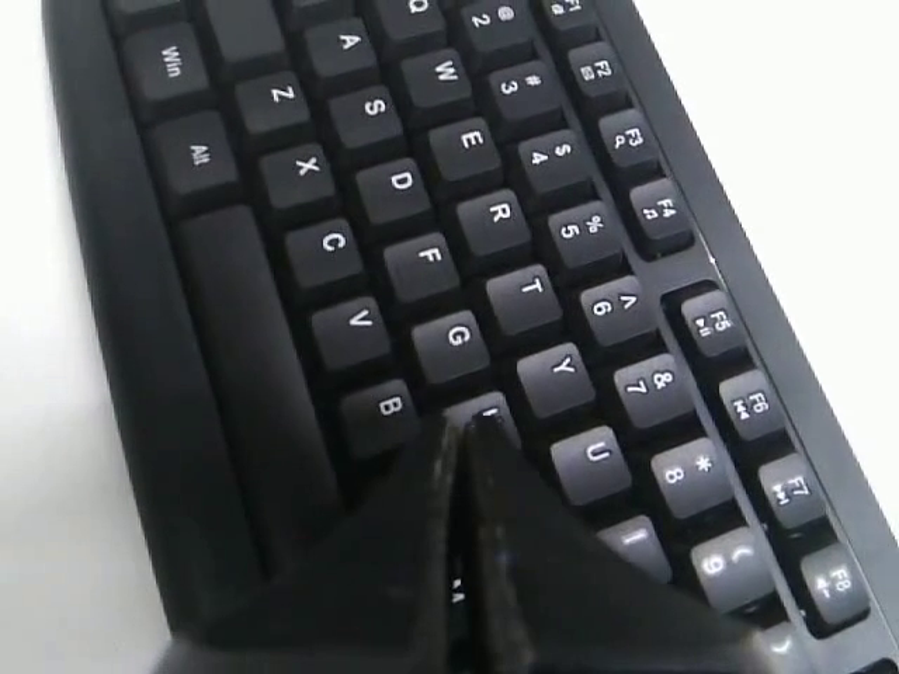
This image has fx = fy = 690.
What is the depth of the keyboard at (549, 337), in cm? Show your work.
Real size ≈ 15.3 cm
Opposite edges: (101, 337), (794, 337)
Size in the image = 794 − 101 = 693 px
Distance from the camera = focal length × real size / size in the image = 690 × 15.3 / 693 = 15.2 cm
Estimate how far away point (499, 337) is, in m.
0.150
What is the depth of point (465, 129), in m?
0.161
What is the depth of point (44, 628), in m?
0.143
